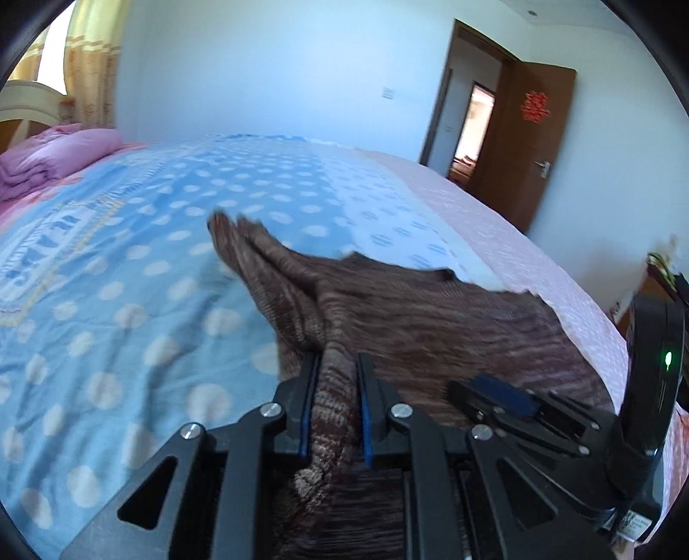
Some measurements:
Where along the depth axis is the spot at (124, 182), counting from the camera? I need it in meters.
About 0.392 m
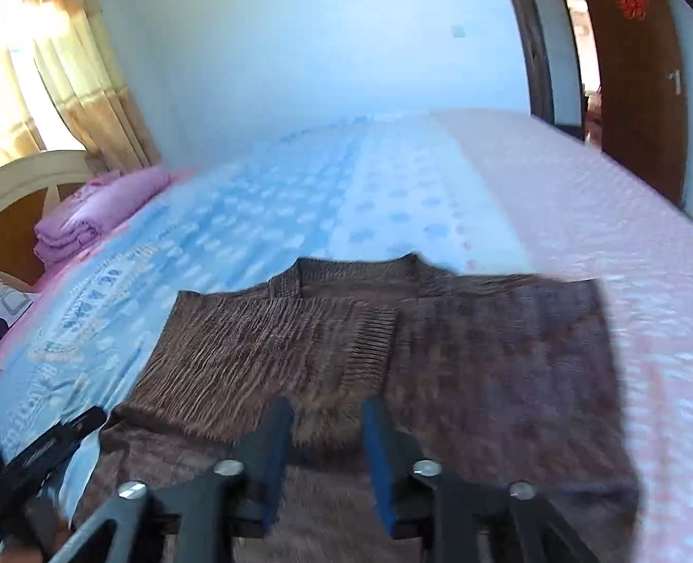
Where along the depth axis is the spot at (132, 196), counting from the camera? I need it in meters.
About 1.041 m
